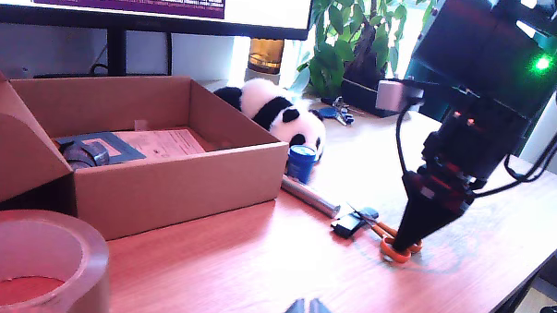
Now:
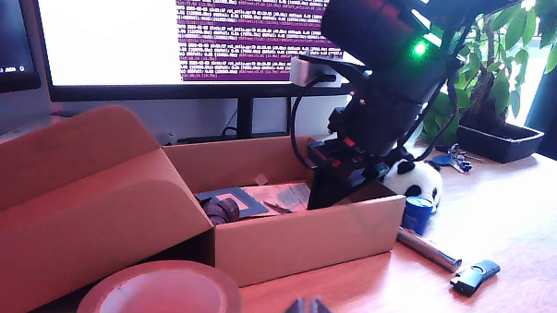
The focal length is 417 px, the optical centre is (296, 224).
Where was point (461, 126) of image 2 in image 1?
[345, 79]
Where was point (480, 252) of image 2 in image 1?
[358, 199]
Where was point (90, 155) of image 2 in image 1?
out of view
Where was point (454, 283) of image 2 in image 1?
[334, 227]
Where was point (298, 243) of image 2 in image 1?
[177, 190]
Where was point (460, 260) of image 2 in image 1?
[338, 206]
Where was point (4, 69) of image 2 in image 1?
out of view
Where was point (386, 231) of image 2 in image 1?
[271, 178]
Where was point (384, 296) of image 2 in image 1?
[267, 243]
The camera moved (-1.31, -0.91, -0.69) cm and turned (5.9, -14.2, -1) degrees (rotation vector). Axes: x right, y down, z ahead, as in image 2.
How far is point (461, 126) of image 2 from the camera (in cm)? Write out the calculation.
In image 1: (345, 79)
Lens distortion: small
Corrected for the turn = (345, 79) rotated by (-5.9, 14.2, 1) degrees = (454, 120)
Parallax in x = 454 − 461 = -7 px, too small to triangulate
Estimated depth ≈ 79.6 cm
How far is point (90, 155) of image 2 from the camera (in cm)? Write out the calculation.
In image 1: out of view, so can't triangulate
Estimated depth ≈ 46.2 cm
